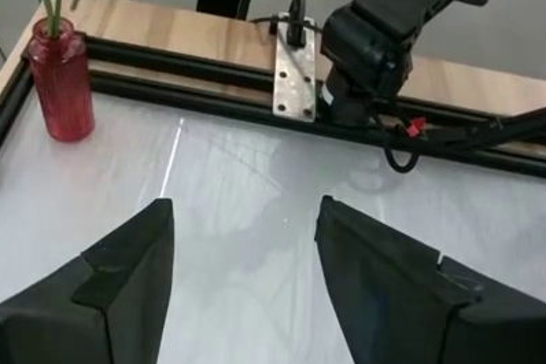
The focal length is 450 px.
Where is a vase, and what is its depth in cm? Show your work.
Pixel: (62, 91)
Endpoints: (35, 83), (89, 77)
Apparent span = sqrt((89 - 35)^2 + (83 - 77)^2) = 54 px
Real span: about 5.0 cm
Distance = focal length * real span / apparent span = 450 * 5.0 / 54 = 41.7 cm
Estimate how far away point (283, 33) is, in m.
0.59
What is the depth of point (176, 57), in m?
0.55
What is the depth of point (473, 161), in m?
0.52
